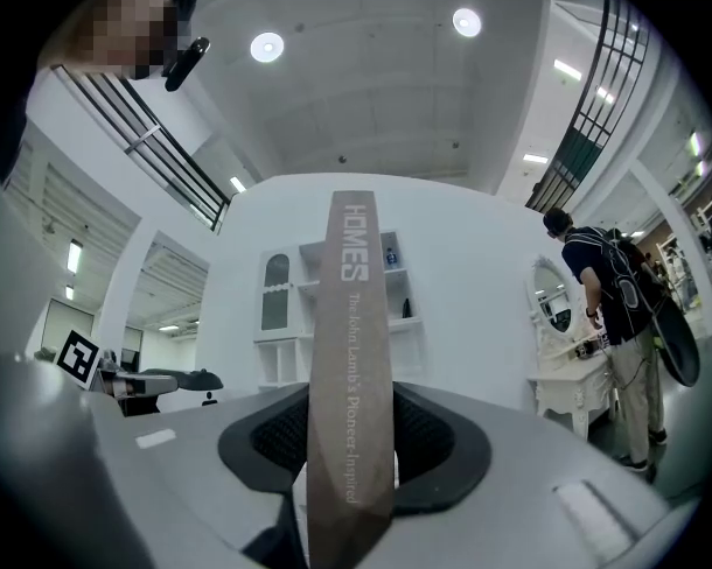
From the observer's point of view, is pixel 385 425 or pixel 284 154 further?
pixel 284 154

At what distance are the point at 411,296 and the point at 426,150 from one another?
4564 mm

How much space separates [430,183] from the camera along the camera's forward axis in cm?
177.5

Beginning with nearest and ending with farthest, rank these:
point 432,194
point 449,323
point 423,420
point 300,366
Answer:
point 423,420, point 300,366, point 449,323, point 432,194

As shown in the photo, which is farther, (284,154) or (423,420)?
(284,154)

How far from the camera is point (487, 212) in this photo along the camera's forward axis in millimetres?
1486

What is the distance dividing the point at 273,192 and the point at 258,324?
6.479 feet

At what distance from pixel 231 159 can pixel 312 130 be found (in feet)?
5.932

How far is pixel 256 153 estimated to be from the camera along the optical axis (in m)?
2.918

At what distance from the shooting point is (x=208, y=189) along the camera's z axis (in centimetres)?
204.4

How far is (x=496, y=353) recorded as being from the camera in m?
0.973

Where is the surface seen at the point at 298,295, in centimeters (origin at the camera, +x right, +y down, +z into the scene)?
(-36.5, 6.9, 108.0)

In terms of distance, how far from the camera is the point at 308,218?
1.762m

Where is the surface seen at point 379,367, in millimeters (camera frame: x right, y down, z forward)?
(14, 49, 96)

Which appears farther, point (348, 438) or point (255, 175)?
point (255, 175)

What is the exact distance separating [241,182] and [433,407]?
461.1cm

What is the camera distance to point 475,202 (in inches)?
61.69

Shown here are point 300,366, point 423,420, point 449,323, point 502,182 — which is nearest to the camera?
point 423,420

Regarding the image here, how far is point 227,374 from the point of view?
1.183 m

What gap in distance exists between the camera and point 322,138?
10.923 feet

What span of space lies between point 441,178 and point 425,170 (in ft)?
2.008

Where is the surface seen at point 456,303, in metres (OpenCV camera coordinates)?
(0.728, 0.134, 1.168)

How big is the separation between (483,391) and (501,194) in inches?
171.46
